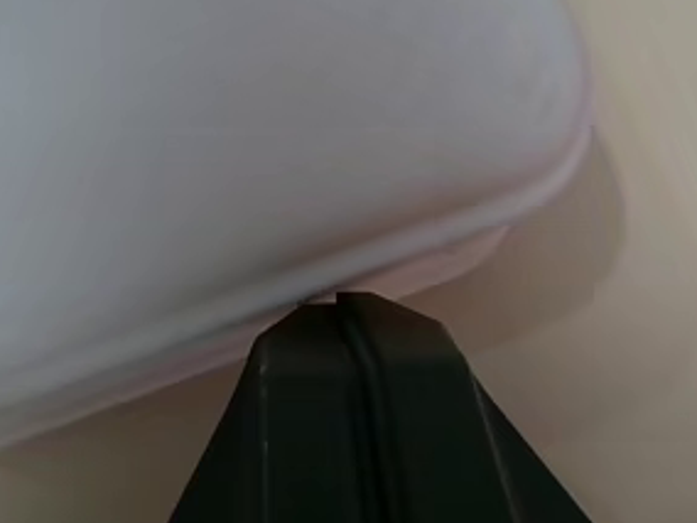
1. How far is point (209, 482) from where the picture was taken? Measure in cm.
About 6.8 cm
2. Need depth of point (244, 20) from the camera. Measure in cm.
About 8.6 cm
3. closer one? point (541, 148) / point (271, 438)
Point (271, 438)
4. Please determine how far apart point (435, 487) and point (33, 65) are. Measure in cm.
About 4.8 cm
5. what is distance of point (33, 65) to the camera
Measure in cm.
About 7.9 cm
